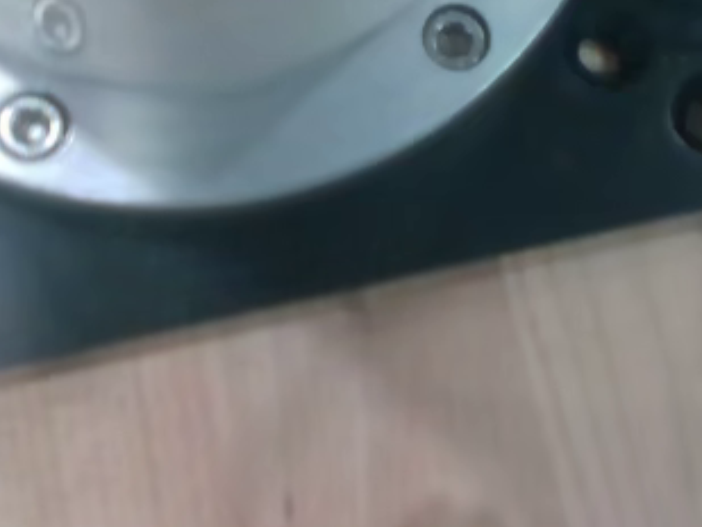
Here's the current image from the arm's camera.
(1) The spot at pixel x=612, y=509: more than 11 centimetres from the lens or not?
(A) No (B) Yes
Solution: B
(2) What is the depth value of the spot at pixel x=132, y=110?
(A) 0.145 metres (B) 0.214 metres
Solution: A
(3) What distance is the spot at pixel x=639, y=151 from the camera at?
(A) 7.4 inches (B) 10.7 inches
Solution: A
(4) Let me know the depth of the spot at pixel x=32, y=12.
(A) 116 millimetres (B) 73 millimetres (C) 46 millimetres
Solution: A
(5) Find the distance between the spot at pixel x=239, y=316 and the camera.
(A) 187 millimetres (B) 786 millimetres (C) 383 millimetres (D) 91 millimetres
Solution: A
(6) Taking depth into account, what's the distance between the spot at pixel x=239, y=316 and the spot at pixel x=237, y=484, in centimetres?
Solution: 2.2 centimetres
